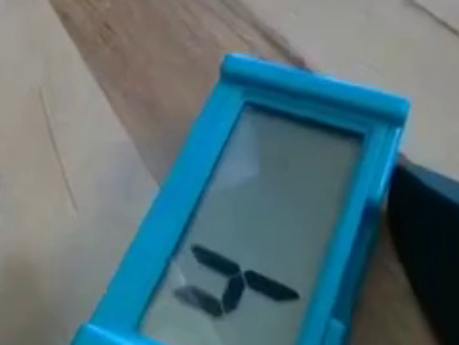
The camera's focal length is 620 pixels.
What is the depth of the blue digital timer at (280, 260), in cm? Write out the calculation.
True size ≈ 3.3 cm
Edge pixels: (141, 222), (360, 282)
Size in the image = √((360 - 141)² + (282 - 222)²) = 227 px
Distance = focal length · true size / size in the image = 620 · 3.3 / 227 = 9.0 cm
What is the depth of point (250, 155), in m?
0.102
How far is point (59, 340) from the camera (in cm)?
9.9
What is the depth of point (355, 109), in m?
0.102
